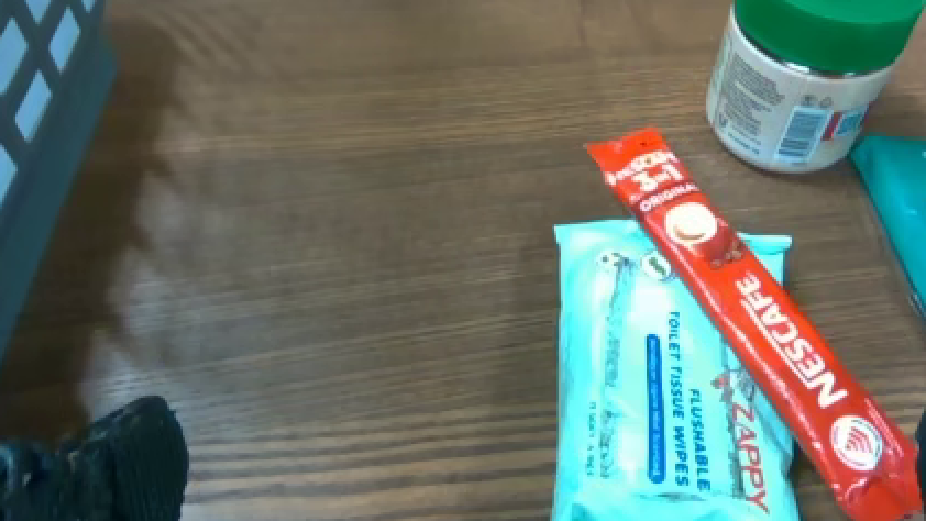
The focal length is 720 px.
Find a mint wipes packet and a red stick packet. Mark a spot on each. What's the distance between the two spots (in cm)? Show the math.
Mint wipes packet: at (676, 497), depth ≈ 18.8 cm
Red stick packet: at (856, 445), depth ≈ 19.9 cm
Difference in the image plane ≈ 5.3 cm
Depth difference = 19.9 − 18.8 = 1.1 cm
Straight-line distance = √(difference in the image plane² + depth difference²) = √(5.3² + 1.1²) = 5.4 cm
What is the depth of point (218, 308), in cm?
25.8
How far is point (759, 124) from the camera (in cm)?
28.9
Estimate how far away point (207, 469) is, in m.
0.222
